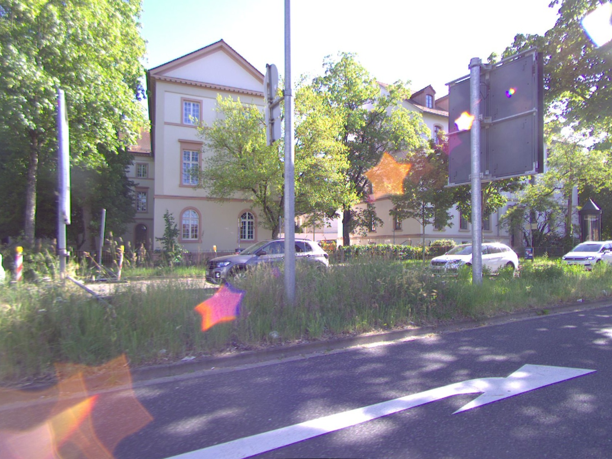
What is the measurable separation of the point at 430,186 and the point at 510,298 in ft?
51.8

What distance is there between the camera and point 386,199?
132 feet

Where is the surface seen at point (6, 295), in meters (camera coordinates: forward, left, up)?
(4.66, 3.57, -0.76)

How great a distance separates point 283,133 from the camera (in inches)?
225

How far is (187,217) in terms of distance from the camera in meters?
27.2

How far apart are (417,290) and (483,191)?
23.0 metres

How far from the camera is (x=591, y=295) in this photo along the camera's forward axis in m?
8.56

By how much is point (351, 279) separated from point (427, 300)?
1.40m

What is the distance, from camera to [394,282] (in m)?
6.49

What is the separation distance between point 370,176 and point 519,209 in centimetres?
1504

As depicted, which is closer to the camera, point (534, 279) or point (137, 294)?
point (137, 294)

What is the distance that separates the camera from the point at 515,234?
136 feet

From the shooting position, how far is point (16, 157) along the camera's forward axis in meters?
26.8

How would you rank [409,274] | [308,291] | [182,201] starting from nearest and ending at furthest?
[308,291]
[409,274]
[182,201]

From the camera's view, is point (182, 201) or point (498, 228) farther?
point (498, 228)

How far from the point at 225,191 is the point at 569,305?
18.7 metres

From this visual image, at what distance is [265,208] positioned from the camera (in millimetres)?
27151

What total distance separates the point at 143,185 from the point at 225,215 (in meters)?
26.0

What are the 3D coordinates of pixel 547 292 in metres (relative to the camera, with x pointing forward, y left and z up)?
(8.15, -5.38, -1.35)

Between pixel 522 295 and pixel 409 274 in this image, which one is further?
pixel 522 295

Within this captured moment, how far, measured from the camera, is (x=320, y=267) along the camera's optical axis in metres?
7.21

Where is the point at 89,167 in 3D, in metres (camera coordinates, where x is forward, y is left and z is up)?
(23.49, 13.07, 3.60)

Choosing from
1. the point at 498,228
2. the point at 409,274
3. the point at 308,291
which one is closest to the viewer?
the point at 308,291
